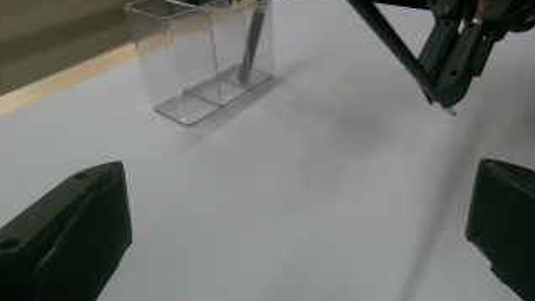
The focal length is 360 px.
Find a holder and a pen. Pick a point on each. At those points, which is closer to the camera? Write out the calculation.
Holder: pixel (199, 49), depth ≈ 30.5 cm
Pen: pixel (251, 40), depth ≈ 34.8 cm
Depths: 30.5 < 34.8
Closer to the camera: holder
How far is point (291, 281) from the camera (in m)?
0.205
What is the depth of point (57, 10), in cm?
136.2
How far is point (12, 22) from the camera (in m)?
1.263
